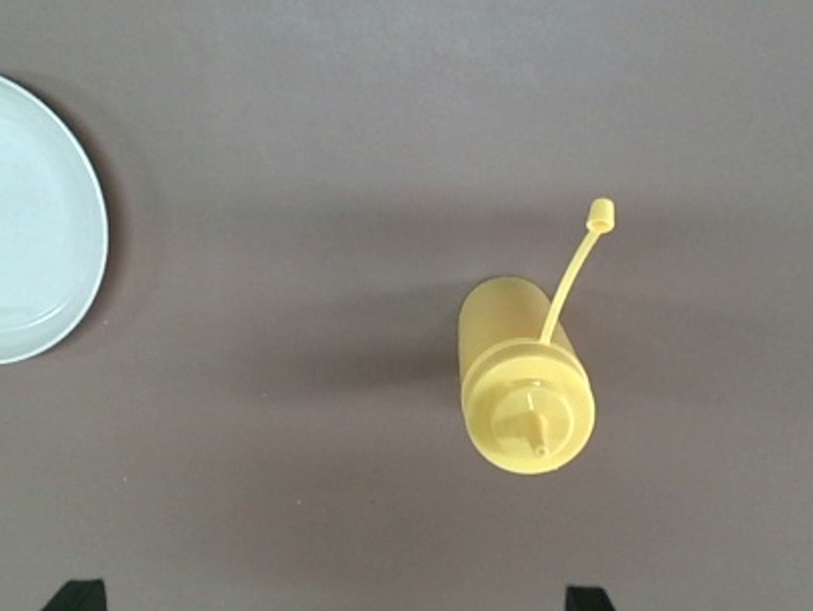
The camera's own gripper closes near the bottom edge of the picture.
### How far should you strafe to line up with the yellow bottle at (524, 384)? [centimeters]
right 7.3 cm

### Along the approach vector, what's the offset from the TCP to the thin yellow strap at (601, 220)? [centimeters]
about 16.0 cm

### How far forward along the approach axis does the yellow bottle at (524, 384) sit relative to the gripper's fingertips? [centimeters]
about 19.9 cm

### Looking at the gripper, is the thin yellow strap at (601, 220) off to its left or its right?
right

